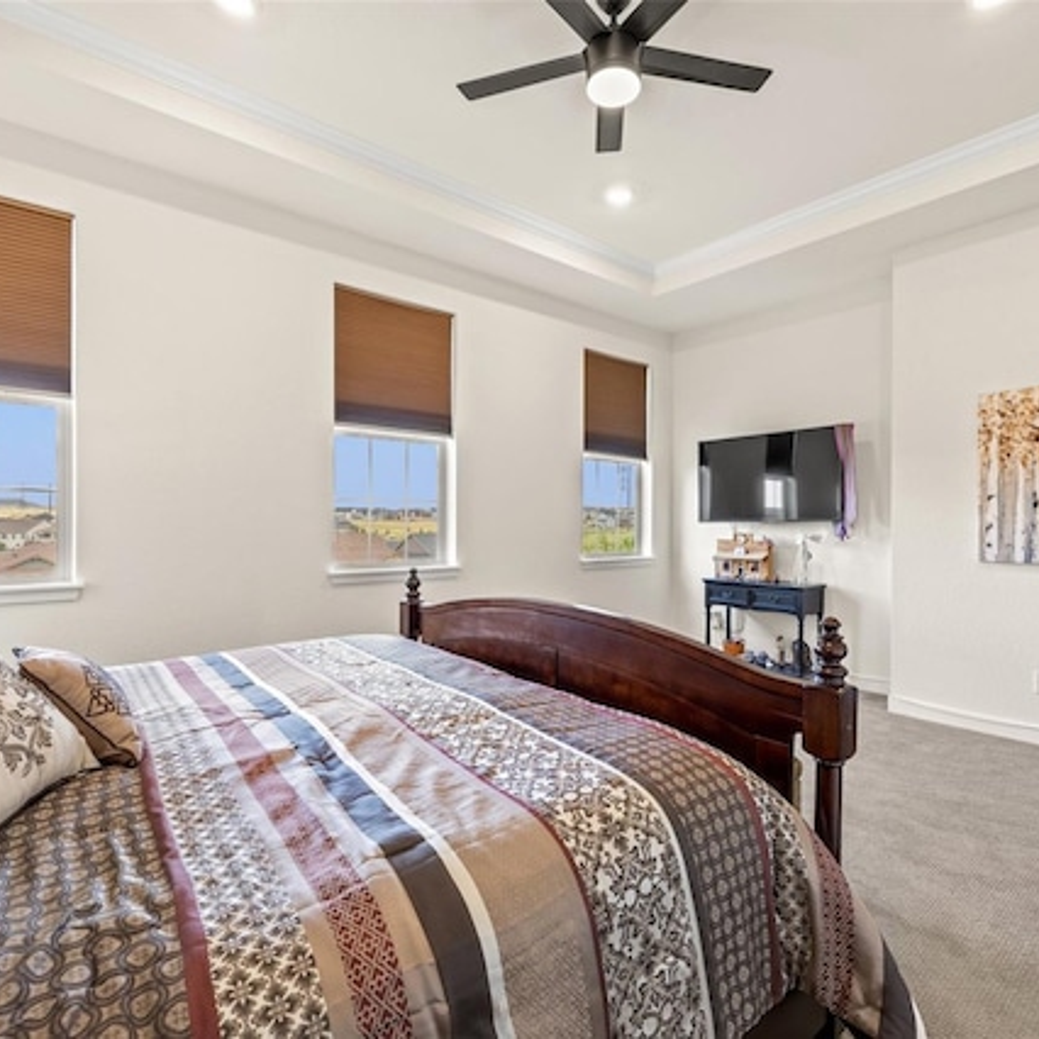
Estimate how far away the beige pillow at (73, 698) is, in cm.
140.1
